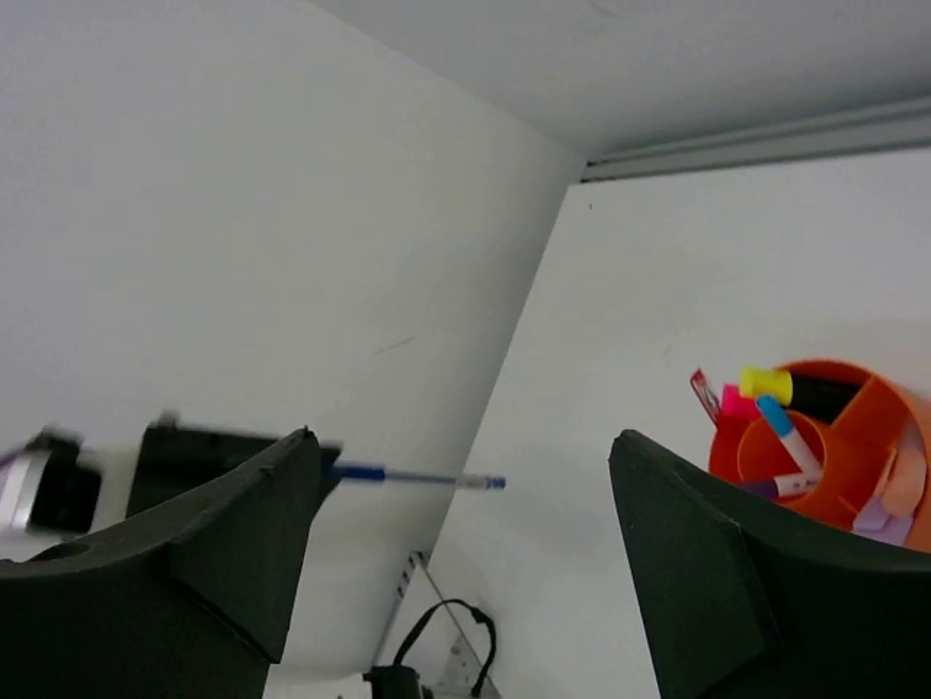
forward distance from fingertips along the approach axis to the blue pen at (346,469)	3.4 inches.
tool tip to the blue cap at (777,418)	11.9 inches.
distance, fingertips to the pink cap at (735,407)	13.3 inches.
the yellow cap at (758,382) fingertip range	12.9 inches.
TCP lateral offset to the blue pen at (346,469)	2.8 inches left.
